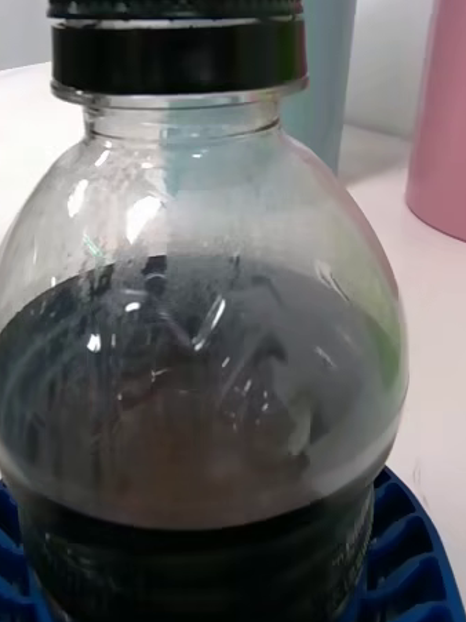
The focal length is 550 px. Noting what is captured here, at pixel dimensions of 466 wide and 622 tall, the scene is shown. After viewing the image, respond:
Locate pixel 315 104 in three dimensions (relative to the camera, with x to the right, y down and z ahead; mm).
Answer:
(58, -146, 379)

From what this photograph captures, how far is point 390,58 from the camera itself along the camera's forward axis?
1.709 ft

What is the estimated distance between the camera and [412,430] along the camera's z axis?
23.2 cm

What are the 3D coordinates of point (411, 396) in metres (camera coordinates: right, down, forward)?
(0.079, 0.038, 0.249)

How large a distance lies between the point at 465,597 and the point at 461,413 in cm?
8.2

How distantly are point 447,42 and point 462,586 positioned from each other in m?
0.295

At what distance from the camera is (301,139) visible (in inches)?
15.24

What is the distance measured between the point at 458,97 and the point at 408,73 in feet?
0.696

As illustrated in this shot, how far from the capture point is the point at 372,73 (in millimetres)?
540

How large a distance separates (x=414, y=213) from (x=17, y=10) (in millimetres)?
963

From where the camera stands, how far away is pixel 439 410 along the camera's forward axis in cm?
24.2

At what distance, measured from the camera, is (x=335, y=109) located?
40.2 centimetres

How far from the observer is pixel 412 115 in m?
0.532

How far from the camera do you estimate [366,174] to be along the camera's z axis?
46.4cm

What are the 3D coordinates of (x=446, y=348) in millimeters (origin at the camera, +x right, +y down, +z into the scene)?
(105, 18, 276)

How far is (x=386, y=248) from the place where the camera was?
14.13 inches
